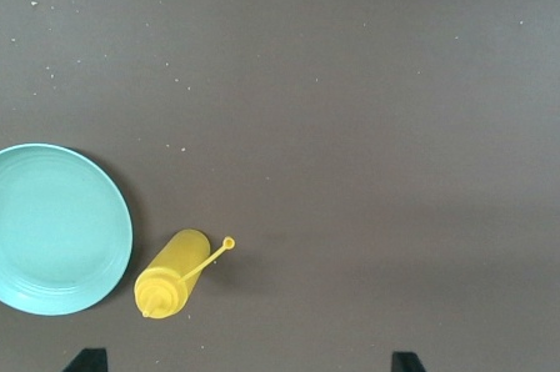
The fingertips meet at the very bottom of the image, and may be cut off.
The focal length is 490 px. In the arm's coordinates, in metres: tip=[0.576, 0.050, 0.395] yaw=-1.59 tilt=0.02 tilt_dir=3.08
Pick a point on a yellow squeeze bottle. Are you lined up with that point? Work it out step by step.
Yellow squeeze bottle: at (164, 285)
Spot straight below the gripper: (273, 191)
Gap right in the image ≈ -0.093 m
Gap up in the image ≈ -0.059 m
Image right, in the arm's axes = (cos(yaw), sin(yaw)) = (cos(-1.59), sin(-1.59)) = (-0.019, -1.000)
Image up, in the arm's axes = (-sin(yaw), cos(yaw)) = (1.000, -0.019)
Move = gap right * image right + gap up * image up = -0.093 * (-0.019, -1.000) + (-0.059) * (1.000, -0.019) = (-0.057, 0.094) m
Goal = tip + move = (0.576, 0.050) + (-0.057, 0.094) = (0.519, 0.144) m
Distance to move = sqrt((-0.057)^2 + 0.094^2) = 0.110 m
Lined up (within 0.02 m)? 0.110 >= 0.02, so no
